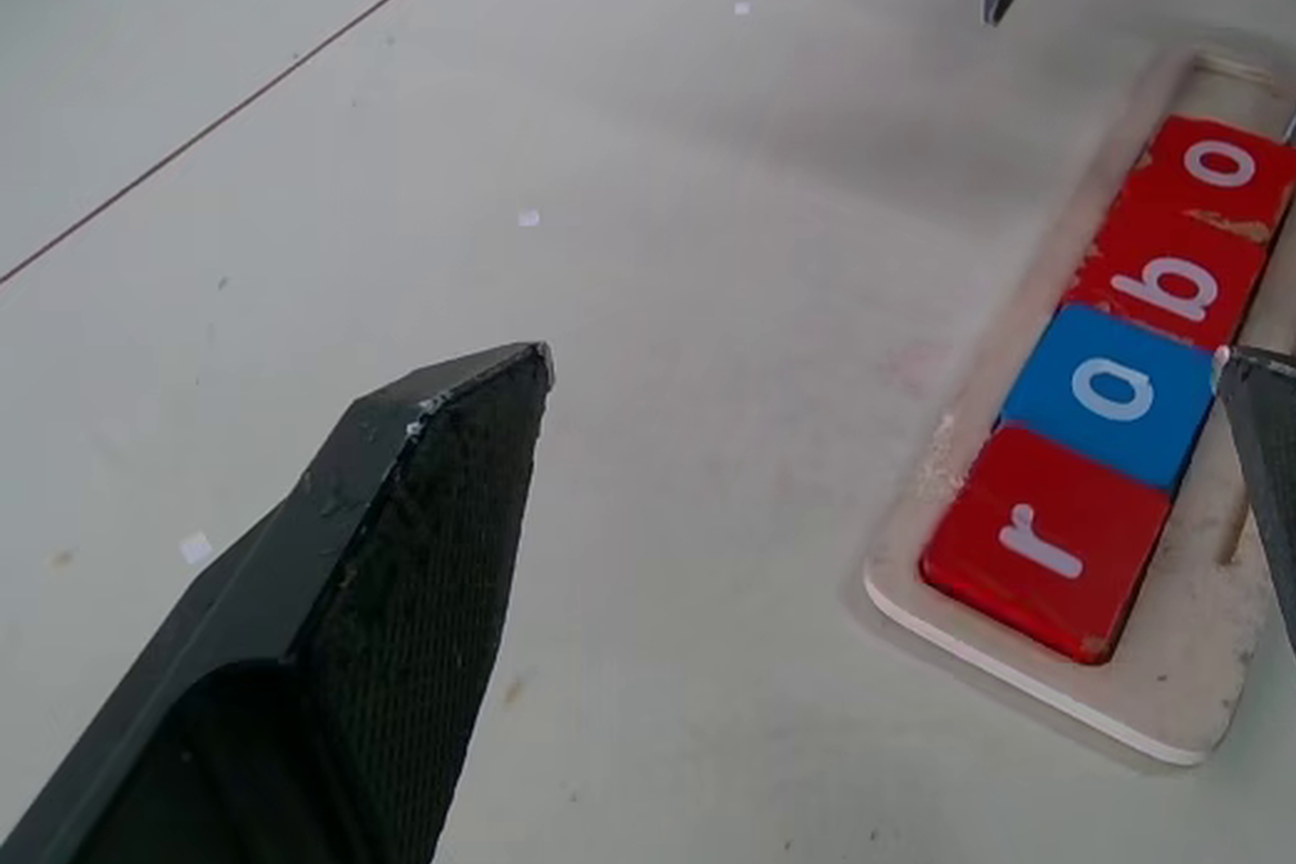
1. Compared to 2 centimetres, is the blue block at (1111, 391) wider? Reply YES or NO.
YES.
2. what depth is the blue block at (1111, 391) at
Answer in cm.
17.9
